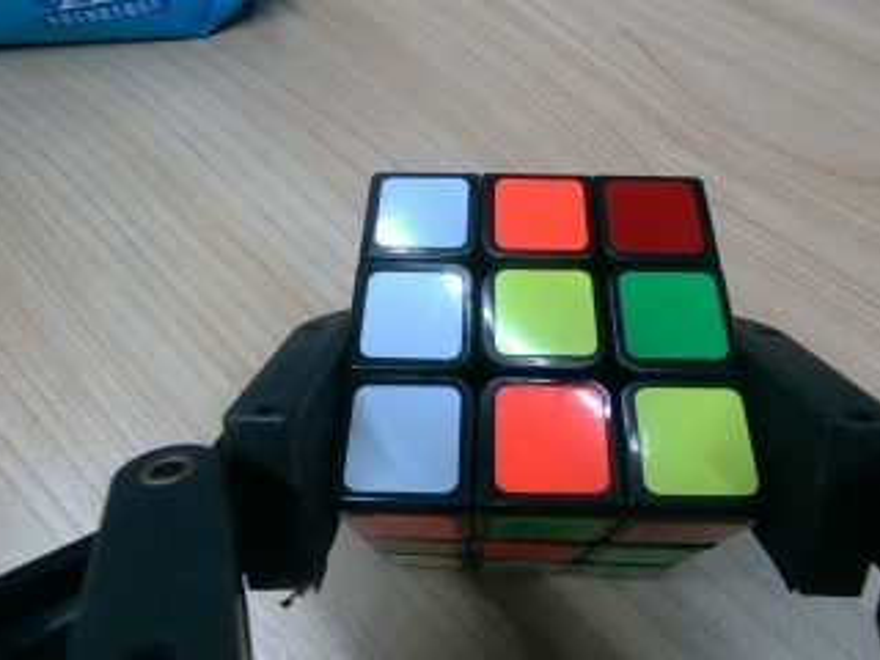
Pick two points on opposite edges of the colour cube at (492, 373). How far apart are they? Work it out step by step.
Real span ≈ 4.7 cm
Opposite edges: (350, 371), (737, 378)
Span in pixels = √((737 - 350)² + (378 - 371)²) = 387 px
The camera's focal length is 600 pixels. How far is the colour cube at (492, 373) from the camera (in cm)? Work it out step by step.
Depth = focal length · real span / span in pixels = 600 · 4.7 / 387 = 7.3 cm
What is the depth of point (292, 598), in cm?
11.8
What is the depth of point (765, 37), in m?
0.203
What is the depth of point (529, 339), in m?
0.075
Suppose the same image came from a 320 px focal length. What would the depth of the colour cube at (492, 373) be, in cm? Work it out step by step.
Depth = focal length · real span / span in pixels = 320 · 4.7 / 387 = 3.9 cm
